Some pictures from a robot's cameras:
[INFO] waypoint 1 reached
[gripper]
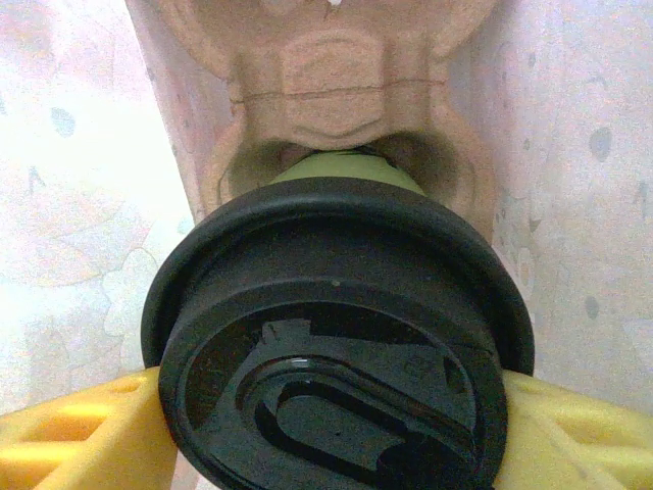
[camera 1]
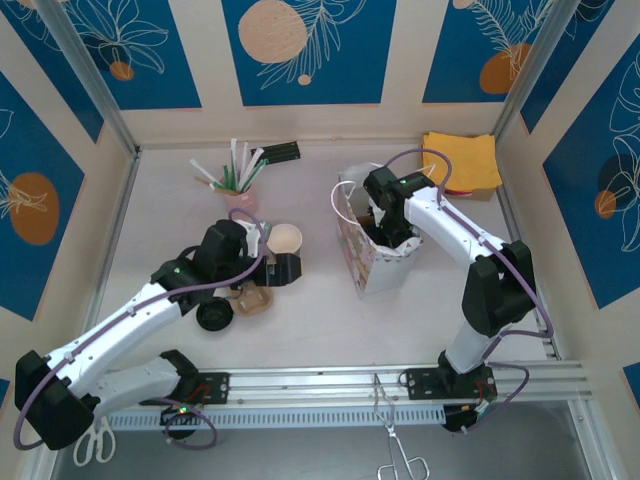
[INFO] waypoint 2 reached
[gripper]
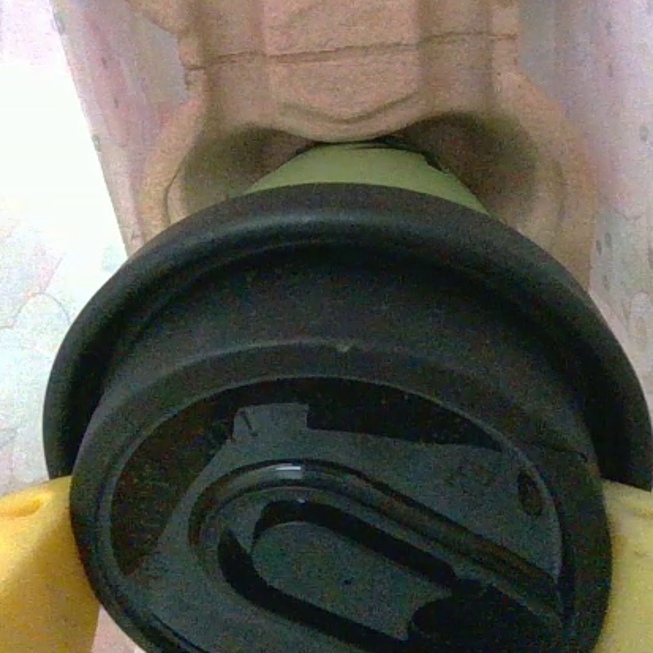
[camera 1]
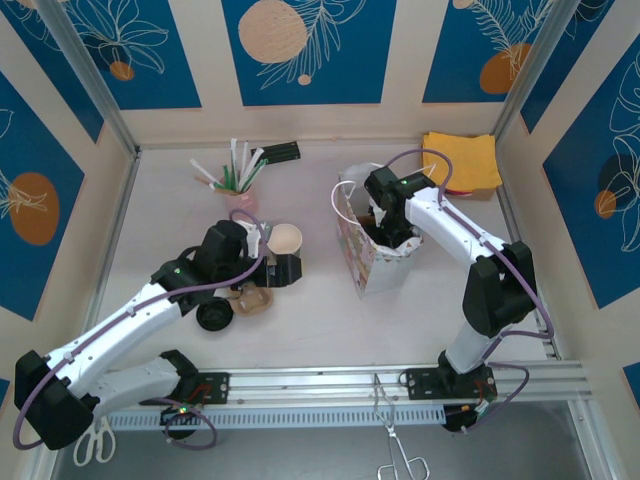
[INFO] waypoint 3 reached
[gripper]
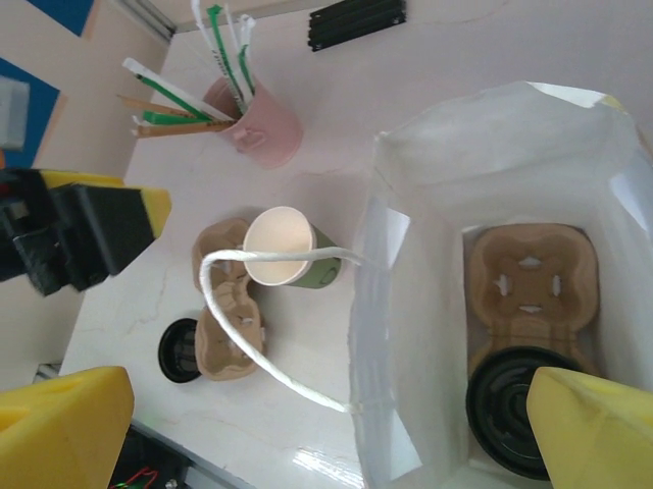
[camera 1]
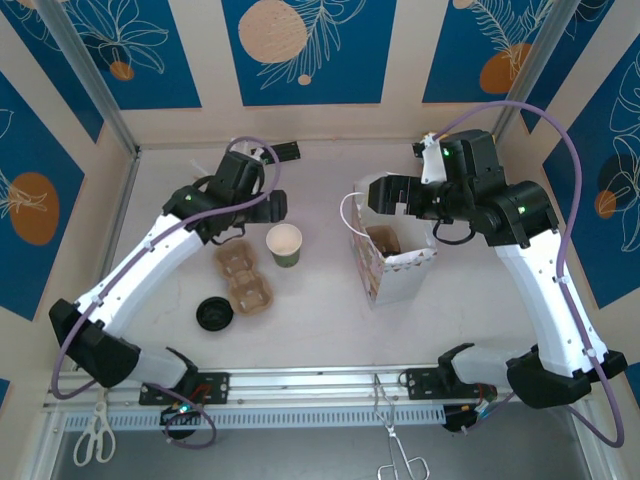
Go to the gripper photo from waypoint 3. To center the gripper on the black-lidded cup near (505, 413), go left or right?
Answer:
right
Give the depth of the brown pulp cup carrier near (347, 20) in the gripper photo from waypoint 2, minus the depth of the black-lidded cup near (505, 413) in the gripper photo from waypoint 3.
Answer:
-0.152 metres
